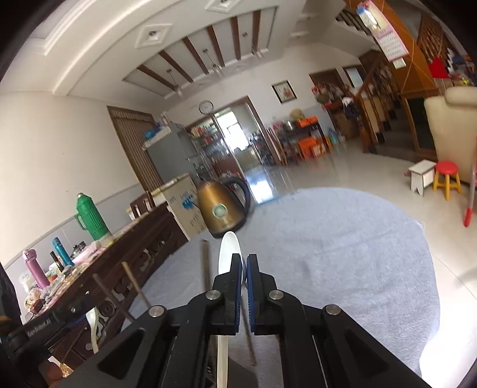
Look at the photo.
Across the image, toward the blue-grey cloth at <346, 248>, which way does the kettle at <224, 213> need to go? Left or right?

Right

Is the width of the kettle too great for fingers that open to 490 millimeters? Write 1 for yes and 0 for no.

0

